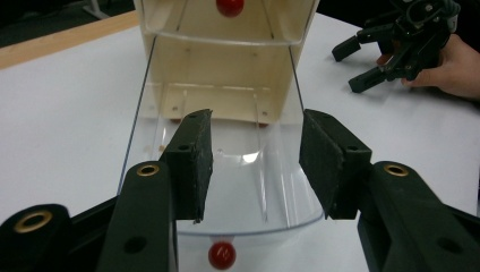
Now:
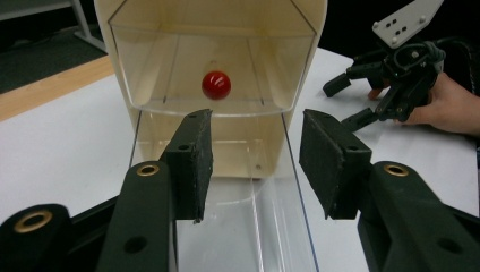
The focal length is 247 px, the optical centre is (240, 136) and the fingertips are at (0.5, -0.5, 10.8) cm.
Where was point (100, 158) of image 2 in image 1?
[109, 102]
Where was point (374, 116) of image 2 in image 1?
[382, 75]
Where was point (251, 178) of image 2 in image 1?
[258, 123]
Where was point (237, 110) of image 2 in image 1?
[247, 38]
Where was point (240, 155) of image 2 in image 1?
[247, 102]
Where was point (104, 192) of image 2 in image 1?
[111, 136]
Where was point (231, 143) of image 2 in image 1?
[238, 90]
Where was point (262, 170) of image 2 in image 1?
[268, 116]
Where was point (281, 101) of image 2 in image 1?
[290, 35]
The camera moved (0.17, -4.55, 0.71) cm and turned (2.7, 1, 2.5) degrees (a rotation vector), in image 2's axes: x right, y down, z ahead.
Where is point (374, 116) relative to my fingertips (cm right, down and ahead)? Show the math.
Same point in image 1: (382, 75)
Lens distortion: small
With the camera's turn undone = (382, 75) rotated by (-2.7, -1, -2.5) degrees = (372, 82)
Parallax in y = 82 - 116 = -34 px
Pixels from centre = 82 - 136 = -54 px
Depth = (focal length * move down - pixels from centre * move ahead) / parallax = (247 * (-4.55) - (-54) * 0.71) / (-34) = (-1123.85 - (-38.34)) / (-34) = -1085.51 / (-34) = 31.9 cm
Right of the camera ≈ 17.5 cm
Down from the camera ≈ -2.6 cm
Offset = (right, down, depth) - fingertips = (17.5, -2.6, 31.9) - (0.5, -0.5, 10.8) = (17.0, -2.1, 21.1) cm
If I closed now, would that point be between the fingertips? no
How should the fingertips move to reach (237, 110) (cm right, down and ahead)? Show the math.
Same point in image 1: (247, 38)
Lens distortion: small
With the camera's turn undone = (247, 38) rotated by (-2.7, -1, -2.5) degrees = (239, 51)
Parallax in y = 51 - 110 = -59 px
Pixels from centre = 51 - 136 = -85 px
Depth = (focal length * move down - pixels from centre * move ahead) / parallax = (247 * (-4.55) - (-85) * 0.71) / (-59) = (-1123.85 - (-60.35)) / (-59) = -1063.5 / (-59) = 18.0 cm
Right of the camera = (x - centre x) * depth / focal length = (237 - 240) * 18.0 / 247 = -0.2 cm
Down from the camera = (y - centre y) * depth / focal length = (110 - 136) * 18.0 / 247 = -1.9 cm
Offset = (right, down, depth) - fingertips = (-0.2, -1.9, 18.0) - (0.5, -0.5, 10.8) = (-0.7, -1.4, 7.2) cm
If I closed now, would that point be between the fingertips? no
